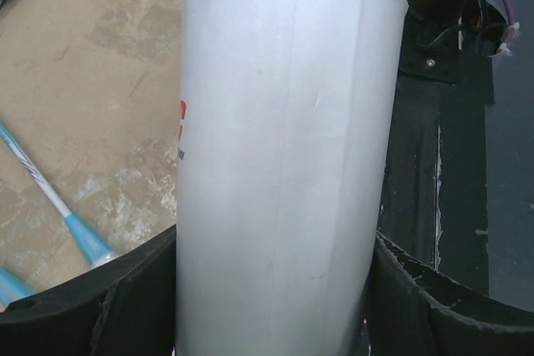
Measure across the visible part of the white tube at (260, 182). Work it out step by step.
True span: about 5.5 cm
Opposite edges: (179, 179), (380, 187)
Span in pixels = sqrt((380 - 179)^2 + (187 - 179)^2) = 201 px
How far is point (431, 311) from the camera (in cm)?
7.1
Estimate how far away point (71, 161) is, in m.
0.323
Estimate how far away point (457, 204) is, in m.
0.351
